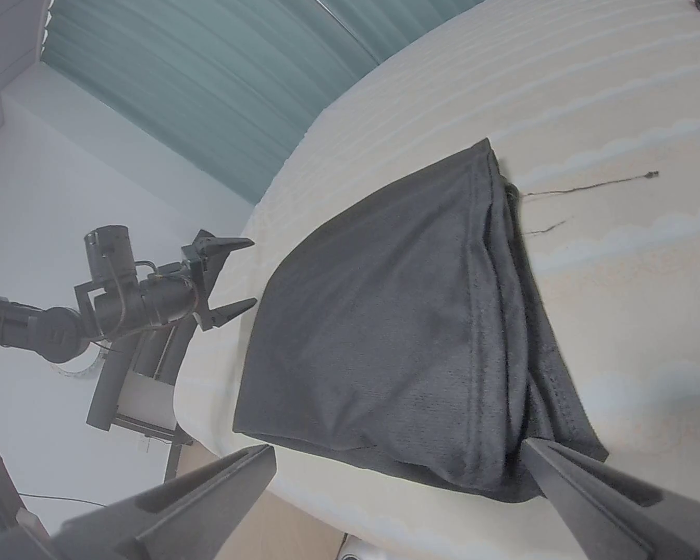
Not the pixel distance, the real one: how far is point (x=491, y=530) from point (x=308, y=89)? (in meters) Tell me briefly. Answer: Somewhere around 1.946 m.
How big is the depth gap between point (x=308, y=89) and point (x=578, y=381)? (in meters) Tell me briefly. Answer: Approximately 1.421 m.
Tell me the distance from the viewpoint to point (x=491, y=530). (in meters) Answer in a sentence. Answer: I'd say 0.077 m.
